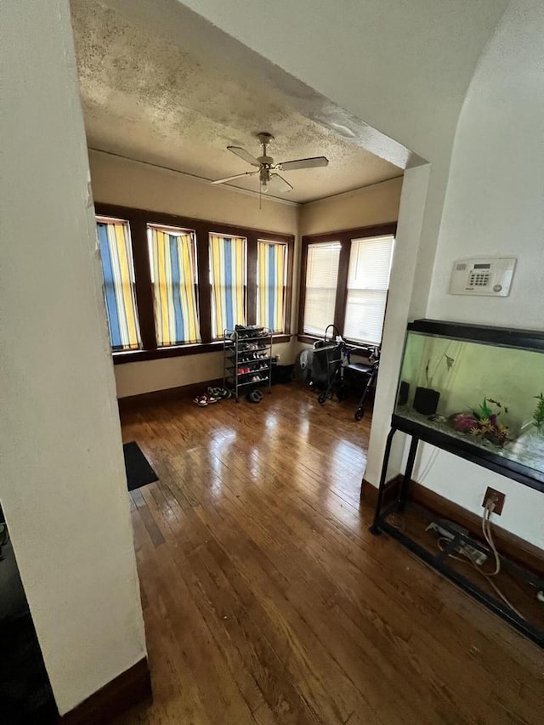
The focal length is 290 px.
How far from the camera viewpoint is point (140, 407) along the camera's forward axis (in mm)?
3547

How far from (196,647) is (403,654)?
88cm

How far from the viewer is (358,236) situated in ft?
12.4

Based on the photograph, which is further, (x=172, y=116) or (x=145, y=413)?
(x=145, y=413)

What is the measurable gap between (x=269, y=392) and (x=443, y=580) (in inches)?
114

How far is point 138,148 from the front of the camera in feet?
9.02

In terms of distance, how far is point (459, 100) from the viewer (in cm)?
146

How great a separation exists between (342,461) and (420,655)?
140 cm

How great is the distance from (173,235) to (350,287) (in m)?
2.39

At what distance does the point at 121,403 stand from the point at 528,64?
4.08 metres

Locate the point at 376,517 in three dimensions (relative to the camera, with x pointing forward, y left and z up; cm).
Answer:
(182, -66, -98)

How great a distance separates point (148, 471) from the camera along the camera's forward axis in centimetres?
236

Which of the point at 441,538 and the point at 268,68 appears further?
the point at 441,538

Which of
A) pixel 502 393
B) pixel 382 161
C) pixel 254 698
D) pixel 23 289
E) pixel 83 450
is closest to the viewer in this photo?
pixel 23 289

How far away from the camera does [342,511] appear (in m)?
1.99

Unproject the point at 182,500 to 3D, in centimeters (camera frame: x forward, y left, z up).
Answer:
(206, 64, -99)

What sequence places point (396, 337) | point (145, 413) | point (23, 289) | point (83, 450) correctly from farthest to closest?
point (145, 413) > point (396, 337) > point (83, 450) > point (23, 289)

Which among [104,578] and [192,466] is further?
[192,466]

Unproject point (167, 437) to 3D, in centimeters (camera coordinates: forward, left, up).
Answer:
(290, 105, -75)

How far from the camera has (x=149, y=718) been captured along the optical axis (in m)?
1.02

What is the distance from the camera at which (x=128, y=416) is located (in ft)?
10.8

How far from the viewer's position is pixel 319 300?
4.51m

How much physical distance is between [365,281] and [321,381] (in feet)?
4.81
